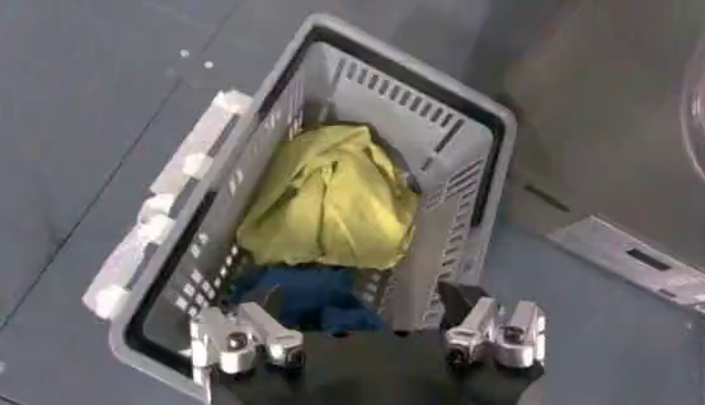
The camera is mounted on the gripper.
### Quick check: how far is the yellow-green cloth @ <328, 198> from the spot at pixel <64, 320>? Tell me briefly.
35.5 cm

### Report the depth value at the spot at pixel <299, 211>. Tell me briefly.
Looks like 51.4 cm.

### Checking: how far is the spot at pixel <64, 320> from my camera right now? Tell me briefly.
The depth is 50.3 cm.

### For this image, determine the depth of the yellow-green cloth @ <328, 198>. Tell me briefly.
The depth is 52.4 cm.

